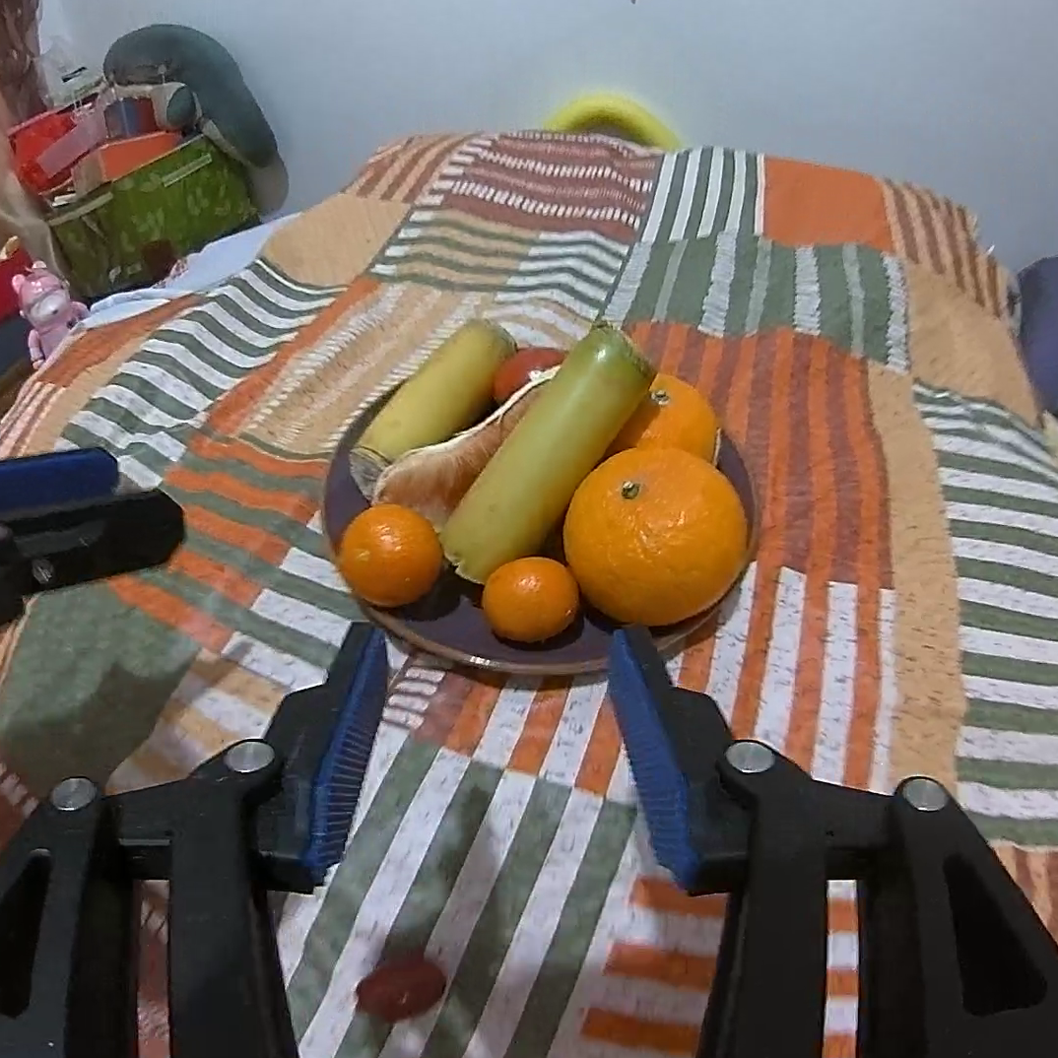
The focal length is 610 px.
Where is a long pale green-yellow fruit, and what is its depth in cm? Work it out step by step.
Location: (524, 488)
Edges: (463, 576), (631, 343)
Span in pixels = sqrt((631 - 463)^2 + (576 - 343)^2) = 287 px
Physical span ≈ 10.8 cm
Distance from the camera = focal length * physical span / span in pixels = 610 * 10.8 / 287 = 23.0 cm
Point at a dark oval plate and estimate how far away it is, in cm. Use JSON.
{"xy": [448, 626], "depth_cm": 22.6}
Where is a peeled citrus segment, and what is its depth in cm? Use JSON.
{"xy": [431, 479], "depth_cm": 24.0}
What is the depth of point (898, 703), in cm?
18.6
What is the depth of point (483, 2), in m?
1.00
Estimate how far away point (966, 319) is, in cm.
34.8
